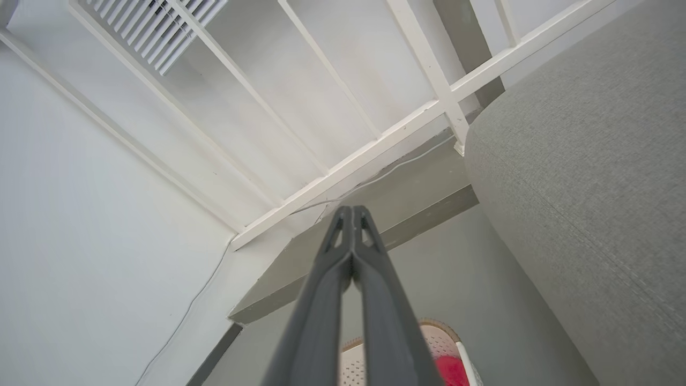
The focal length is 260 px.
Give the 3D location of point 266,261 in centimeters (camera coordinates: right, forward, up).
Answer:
(-29.9, 102.6, -27.3)

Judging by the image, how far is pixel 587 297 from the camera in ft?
0.653

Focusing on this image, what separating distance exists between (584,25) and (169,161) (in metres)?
1.338

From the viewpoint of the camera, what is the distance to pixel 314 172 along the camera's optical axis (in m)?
1.062

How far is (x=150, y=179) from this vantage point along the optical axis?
0.799 metres

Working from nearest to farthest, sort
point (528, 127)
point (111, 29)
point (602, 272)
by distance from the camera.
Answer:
point (602, 272) < point (528, 127) < point (111, 29)

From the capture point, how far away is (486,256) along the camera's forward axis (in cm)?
57.5

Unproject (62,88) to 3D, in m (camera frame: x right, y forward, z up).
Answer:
(-0.736, 0.646, 0.273)

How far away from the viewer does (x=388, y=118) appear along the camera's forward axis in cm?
96.6

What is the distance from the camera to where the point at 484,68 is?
2.127ft

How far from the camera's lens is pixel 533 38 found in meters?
0.599

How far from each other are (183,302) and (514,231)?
97.2 cm

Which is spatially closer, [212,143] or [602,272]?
[602,272]

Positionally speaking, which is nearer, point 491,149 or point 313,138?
point 491,149

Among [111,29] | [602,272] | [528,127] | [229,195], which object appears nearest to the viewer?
[602,272]

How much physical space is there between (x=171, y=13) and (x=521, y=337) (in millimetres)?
1035

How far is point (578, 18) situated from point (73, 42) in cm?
129.4

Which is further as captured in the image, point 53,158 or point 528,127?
point 53,158

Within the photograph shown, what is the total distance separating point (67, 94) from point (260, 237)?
695 mm

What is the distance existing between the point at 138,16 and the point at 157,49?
81 millimetres

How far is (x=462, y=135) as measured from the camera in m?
0.733

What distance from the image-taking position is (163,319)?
0.826m

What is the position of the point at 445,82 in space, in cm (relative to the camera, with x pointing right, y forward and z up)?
(26.2, 66.2, 27.9)
